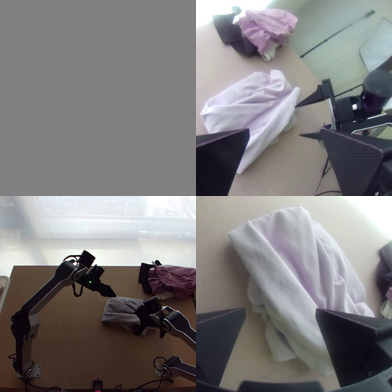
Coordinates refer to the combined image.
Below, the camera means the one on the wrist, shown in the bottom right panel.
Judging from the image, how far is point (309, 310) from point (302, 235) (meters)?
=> 0.122 m
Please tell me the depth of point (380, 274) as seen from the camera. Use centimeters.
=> 25.7 cm
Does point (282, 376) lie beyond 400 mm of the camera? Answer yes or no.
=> no
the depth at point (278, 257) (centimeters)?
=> 14.7 cm
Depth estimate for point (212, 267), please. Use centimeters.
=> 20.3 cm
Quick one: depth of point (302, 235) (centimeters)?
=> 18.6 cm
